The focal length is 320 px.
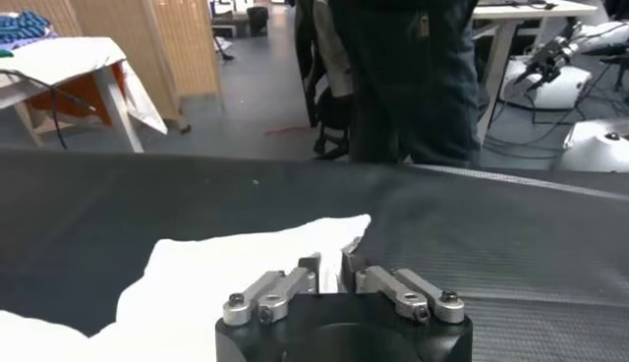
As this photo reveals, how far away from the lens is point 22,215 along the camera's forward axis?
0.942 ft

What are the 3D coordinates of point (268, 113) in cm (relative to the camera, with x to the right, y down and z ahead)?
(-34.7, -52.6, 235.2)

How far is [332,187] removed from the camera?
0.975 ft

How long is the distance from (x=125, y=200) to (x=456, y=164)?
0.778m

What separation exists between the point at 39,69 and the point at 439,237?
89.9 centimetres

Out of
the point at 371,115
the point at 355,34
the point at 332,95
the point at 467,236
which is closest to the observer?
the point at 467,236

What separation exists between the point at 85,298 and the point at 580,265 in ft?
1.097

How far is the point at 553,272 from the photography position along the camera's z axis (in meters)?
0.213

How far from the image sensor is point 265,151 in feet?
6.271

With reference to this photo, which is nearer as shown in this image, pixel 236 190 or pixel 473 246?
pixel 473 246

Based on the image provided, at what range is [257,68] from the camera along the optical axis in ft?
10.602

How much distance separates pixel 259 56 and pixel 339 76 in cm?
259.8

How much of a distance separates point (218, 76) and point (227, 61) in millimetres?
1196

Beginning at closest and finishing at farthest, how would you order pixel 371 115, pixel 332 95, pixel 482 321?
1. pixel 482 321
2. pixel 371 115
3. pixel 332 95

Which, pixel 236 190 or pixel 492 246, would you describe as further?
pixel 236 190

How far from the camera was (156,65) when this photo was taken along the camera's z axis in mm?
1870

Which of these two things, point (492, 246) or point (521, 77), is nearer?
point (492, 246)

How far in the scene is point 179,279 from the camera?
22.3cm

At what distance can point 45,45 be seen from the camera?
81.3 centimetres

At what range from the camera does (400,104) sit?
79.2 centimetres

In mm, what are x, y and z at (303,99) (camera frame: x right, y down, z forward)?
(-104, -676, 2541)

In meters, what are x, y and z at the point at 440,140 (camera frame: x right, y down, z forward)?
(0.315, -0.116, 0.817)

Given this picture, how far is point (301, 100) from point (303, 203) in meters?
2.337
